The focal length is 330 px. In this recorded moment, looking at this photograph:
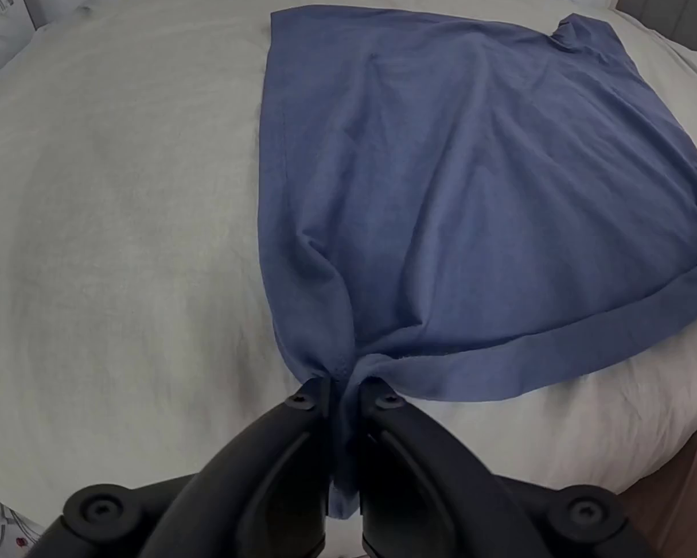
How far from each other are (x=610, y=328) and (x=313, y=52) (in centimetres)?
35.1

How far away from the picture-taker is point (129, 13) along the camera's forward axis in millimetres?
416

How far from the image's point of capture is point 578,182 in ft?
0.710

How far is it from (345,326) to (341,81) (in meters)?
0.221

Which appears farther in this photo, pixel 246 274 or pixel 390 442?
pixel 246 274

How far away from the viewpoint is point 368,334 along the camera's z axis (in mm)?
162

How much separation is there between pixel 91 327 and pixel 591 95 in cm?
53.5

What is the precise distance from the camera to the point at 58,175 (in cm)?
20.8

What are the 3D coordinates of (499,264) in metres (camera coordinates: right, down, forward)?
(0.092, -0.007, 0.186)

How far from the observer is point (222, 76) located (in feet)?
0.879

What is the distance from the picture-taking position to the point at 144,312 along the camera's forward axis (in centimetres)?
16.3

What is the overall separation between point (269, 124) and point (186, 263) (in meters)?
0.128

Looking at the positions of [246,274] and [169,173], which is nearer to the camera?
[246,274]

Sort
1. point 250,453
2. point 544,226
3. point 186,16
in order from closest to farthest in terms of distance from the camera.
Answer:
point 250,453 < point 544,226 < point 186,16

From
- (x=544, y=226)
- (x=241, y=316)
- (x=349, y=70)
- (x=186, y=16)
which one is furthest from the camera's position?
(x=186, y=16)

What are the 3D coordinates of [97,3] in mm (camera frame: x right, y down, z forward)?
(-721, -754, 503)

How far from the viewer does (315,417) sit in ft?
0.284

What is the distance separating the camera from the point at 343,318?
158mm

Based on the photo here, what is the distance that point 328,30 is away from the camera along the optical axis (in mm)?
305

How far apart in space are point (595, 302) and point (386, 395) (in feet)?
0.544

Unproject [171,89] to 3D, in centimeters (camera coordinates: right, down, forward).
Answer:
(-17.9, -18.7, 25.9)

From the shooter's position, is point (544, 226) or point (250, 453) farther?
point (544, 226)

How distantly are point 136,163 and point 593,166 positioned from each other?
39.2 centimetres
